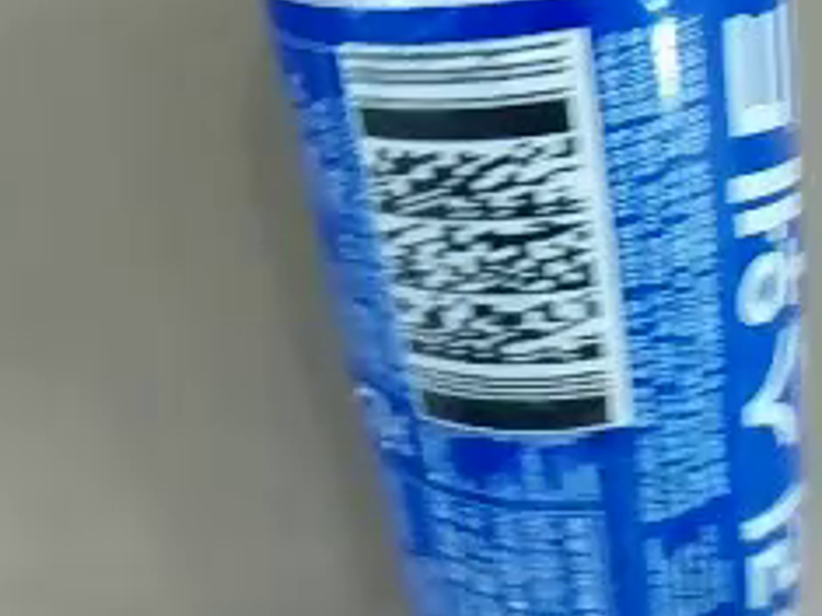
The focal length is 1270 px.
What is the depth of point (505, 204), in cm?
11.3
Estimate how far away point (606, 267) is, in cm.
11.6
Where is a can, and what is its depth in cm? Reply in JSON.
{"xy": [533, 33], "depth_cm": 10.4}
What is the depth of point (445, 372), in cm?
12.6
